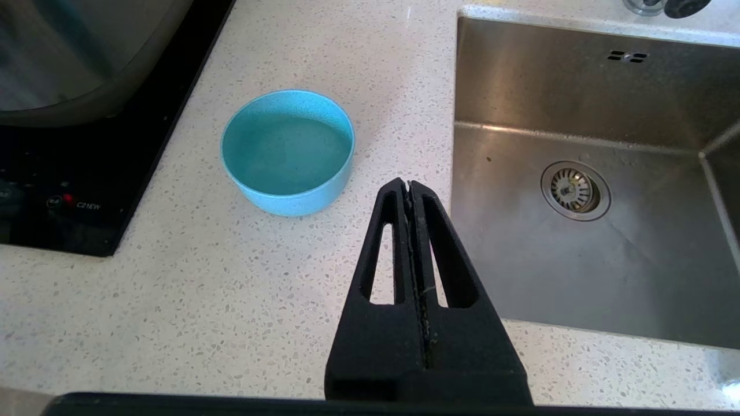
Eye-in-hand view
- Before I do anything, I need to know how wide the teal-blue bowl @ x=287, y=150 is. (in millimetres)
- I'd say 124 millimetres.
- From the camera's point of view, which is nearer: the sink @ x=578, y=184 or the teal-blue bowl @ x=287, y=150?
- The teal-blue bowl is nearer.
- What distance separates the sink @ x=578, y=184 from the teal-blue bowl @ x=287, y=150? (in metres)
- I'd say 0.392 metres.
